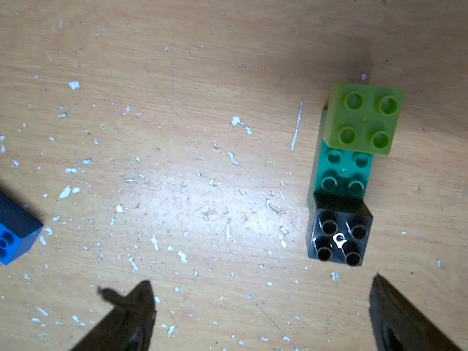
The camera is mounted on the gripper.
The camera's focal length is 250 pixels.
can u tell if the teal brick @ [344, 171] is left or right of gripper Right.
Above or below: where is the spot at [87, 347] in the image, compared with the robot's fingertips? Below.
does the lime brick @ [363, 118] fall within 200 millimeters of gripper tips Yes.
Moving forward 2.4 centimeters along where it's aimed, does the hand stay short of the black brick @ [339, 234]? Yes.
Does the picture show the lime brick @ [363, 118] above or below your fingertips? Above.
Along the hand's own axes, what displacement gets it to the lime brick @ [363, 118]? Right: 5.2 centimeters, then up: 4.7 centimeters, then forward: 5.4 centimeters.
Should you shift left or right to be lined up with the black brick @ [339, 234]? Right.
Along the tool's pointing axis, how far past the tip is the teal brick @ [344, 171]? About 6.5 centimeters.
